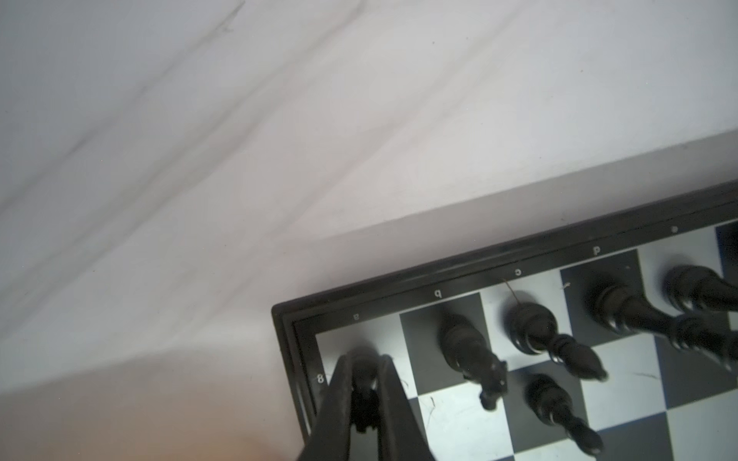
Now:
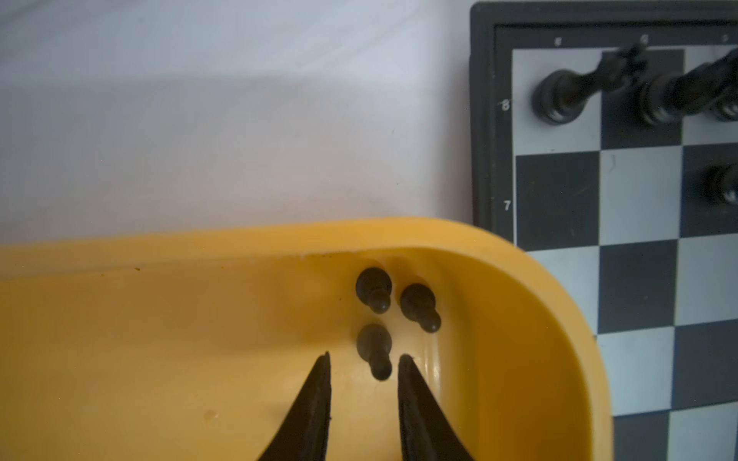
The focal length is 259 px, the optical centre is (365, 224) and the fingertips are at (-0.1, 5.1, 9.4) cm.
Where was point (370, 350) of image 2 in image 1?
out of view
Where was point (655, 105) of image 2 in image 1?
[453, 354]
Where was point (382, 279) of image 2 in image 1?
out of view
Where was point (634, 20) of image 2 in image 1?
[422, 284]
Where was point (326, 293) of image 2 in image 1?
out of view
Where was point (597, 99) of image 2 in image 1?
[405, 355]
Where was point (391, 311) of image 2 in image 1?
out of view
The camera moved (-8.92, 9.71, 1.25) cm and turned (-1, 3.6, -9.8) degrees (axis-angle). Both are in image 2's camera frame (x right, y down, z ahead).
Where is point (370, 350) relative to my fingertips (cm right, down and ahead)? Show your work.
In image 1: out of view, so can't triangulate
Depth by eye ≈ 10.9 cm
Right of the camera ≈ 0.2 cm
Down from the camera ≈ 5.0 cm
Offset = (right, down, depth) − fingertips = (0.2, 5.0, 10.9) − (-0.1, 5.1, 9.4) = (0.3, -0.1, 1.5) cm
Would closing now pinch that exact spot? maybe
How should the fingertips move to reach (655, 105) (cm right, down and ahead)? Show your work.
In image 1: (453, 354)
Lens distortion: small
With the camera's turn undone = (453, 354) rotated by (1, -3.6, 9.8) degrees = (412, 358)
Shift in y = 358 − 105 = 253 px
Pixels from centre = 358 − 224 = 134 px
Depth = (focal length × move down − pixels from centre × move ahead) / shift = (259 × 9.71 − 134 × 1.25) / 253 = (2514.89 − 167.5) / 253 = 2347.39 / 253 = 9.3 cm
Right of the camera ≈ 10.5 cm
Down from the camera ≈ -4.0 cm
Offset = (right, down, depth) − fingertips = (10.5, -4.0, 9.3) − (-0.1, 5.1, 9.4) = (10.6, -9.1, -0.1) cm
Would closing now pinch that exact spot? no
